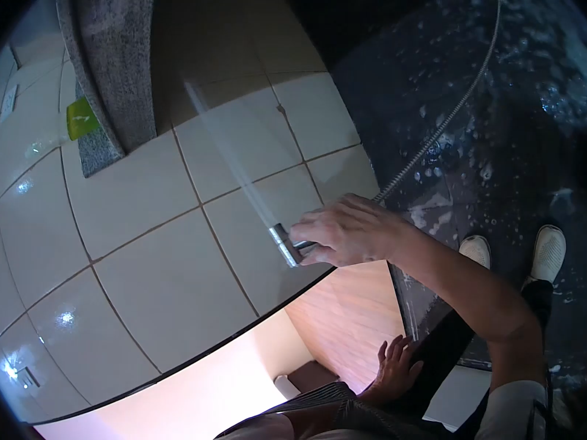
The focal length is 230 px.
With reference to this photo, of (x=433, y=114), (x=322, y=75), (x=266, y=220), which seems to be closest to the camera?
(x=266, y=220)

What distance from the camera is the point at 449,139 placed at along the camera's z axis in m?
0.48

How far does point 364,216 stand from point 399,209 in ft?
1.82

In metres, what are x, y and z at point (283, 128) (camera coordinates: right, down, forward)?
(-0.030, -0.250, 0.583)

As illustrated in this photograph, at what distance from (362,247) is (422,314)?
89.3cm

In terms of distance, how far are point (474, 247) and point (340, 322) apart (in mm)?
1142

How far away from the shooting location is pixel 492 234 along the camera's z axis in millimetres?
456

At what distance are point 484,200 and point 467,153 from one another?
0.458 feet

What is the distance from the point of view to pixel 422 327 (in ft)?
2.82

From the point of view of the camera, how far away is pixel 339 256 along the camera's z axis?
244 mm

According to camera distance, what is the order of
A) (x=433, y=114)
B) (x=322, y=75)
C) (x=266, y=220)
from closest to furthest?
1. (x=266, y=220)
2. (x=433, y=114)
3. (x=322, y=75)

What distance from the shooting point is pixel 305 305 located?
5.770 ft

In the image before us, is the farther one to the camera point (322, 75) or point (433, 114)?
point (322, 75)

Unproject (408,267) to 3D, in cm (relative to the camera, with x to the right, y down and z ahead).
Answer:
(12.4, 5.2, 22.0)

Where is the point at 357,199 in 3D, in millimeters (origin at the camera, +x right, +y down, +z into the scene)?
(74, -23, 254)

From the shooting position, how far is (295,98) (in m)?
0.61

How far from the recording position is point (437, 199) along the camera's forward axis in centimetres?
59.0

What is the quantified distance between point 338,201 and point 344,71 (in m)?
0.64

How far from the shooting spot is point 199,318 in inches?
19.89

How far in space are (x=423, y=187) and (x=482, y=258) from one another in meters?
0.29

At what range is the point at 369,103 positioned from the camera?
24.88 inches
